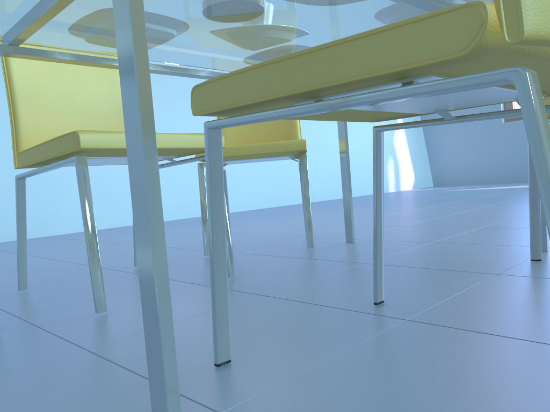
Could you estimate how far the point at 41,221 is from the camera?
10.2ft

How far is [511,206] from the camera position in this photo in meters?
2.65

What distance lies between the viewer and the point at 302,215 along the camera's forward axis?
3.19m

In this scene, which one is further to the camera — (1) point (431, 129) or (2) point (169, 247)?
(1) point (431, 129)

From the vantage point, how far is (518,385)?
1.72 feet

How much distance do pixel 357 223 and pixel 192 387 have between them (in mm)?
1873

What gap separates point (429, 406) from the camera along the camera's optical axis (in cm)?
49

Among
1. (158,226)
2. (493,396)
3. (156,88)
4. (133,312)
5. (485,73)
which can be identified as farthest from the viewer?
(156,88)

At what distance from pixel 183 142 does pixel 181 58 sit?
0.25 meters

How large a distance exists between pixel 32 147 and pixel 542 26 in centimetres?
110

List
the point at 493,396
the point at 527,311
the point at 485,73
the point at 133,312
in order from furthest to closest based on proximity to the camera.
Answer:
the point at 133,312 > the point at 527,311 > the point at 493,396 > the point at 485,73

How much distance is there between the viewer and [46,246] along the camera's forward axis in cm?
247

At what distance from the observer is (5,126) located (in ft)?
9.79

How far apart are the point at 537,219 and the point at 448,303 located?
44 cm

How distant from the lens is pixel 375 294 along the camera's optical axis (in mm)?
883

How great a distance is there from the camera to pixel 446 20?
371mm

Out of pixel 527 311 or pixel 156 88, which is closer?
pixel 527 311

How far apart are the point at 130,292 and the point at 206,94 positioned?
73 centimetres

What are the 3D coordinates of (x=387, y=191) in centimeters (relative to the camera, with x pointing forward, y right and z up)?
(563, 133, 17)

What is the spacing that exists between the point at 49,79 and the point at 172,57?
15.0 inches

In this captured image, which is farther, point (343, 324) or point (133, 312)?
point (133, 312)

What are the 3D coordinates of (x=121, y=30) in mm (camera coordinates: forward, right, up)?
(448, -145, 165)

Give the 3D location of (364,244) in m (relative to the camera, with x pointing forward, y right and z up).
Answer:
(1.66, 0.31, -0.13)
